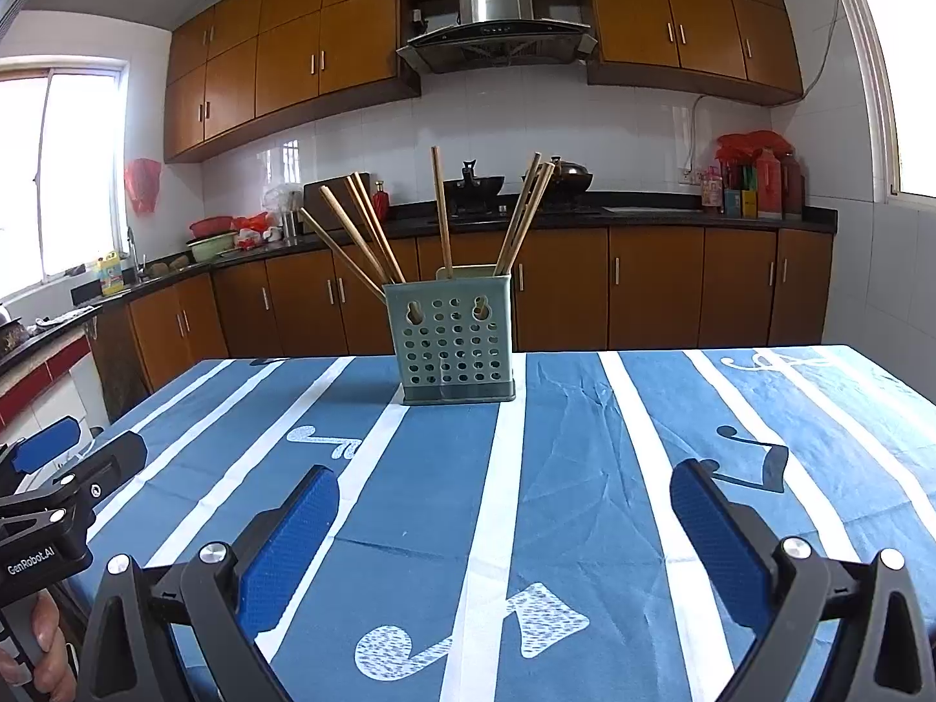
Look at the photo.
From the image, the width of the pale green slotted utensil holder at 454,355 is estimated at 126 millimetres.
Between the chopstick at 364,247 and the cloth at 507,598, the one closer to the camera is the cloth.
